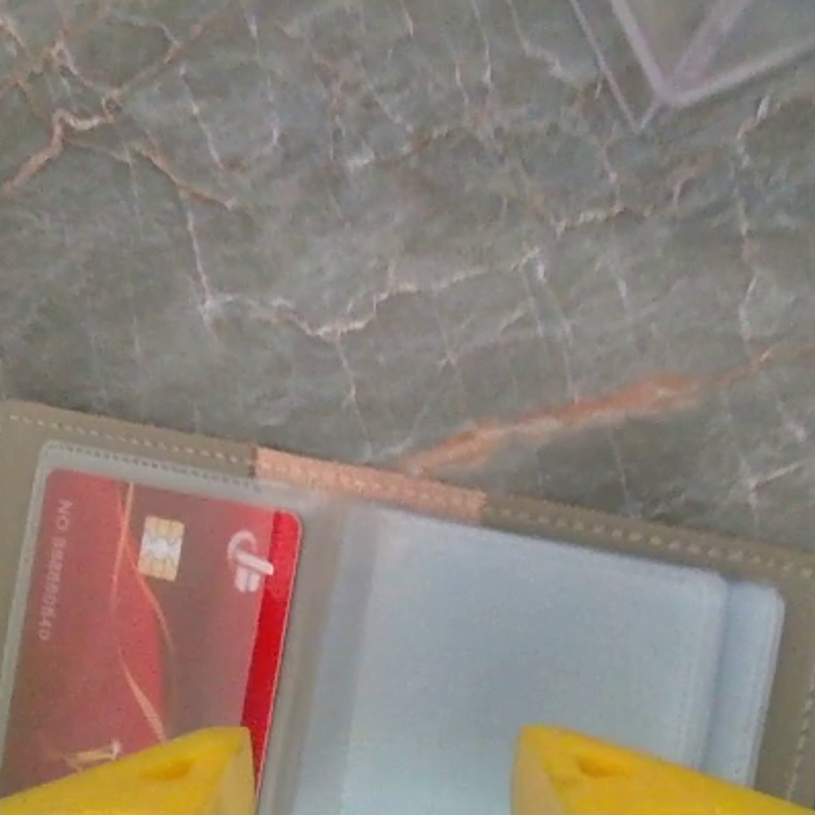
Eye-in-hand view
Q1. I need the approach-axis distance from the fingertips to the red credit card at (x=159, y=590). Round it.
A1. Approx. 5 cm.

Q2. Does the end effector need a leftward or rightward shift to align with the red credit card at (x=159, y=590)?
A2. Left.

